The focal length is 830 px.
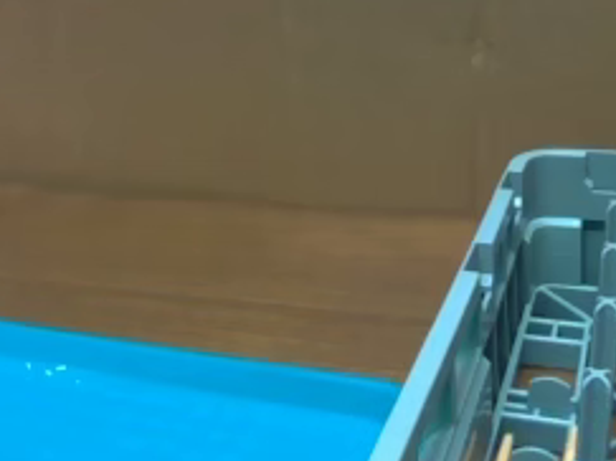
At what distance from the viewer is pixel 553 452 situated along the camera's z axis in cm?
37.2

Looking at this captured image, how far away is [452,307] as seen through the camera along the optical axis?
0.315 meters

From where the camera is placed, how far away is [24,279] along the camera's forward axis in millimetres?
607

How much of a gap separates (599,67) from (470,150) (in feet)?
0.376

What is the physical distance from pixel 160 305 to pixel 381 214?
0.201 metres

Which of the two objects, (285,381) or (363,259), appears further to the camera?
(363,259)

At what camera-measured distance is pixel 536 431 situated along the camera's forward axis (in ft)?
1.240

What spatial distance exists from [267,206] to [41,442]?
1.033ft

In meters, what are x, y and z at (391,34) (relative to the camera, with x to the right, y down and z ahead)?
(0.063, -0.144, 0.605)

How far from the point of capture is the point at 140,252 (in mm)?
637

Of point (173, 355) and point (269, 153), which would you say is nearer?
point (173, 355)

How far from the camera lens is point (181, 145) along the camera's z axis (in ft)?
2.363

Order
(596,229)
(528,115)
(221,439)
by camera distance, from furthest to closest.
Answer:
(528,115) → (596,229) → (221,439)

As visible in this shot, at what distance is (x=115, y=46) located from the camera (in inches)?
27.80

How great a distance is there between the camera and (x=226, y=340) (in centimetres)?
50.6

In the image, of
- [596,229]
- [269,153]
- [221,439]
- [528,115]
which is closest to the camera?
[221,439]

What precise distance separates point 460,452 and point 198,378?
0.628ft

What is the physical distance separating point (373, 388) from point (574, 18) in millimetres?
301

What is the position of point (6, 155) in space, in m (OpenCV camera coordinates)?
(-0.273, -0.068, 0.803)

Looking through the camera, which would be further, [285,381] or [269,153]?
[269,153]

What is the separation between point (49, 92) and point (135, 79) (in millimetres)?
92

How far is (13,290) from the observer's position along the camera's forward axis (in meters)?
0.596

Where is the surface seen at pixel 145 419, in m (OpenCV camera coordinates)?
(-0.081, 0.097, 0.435)
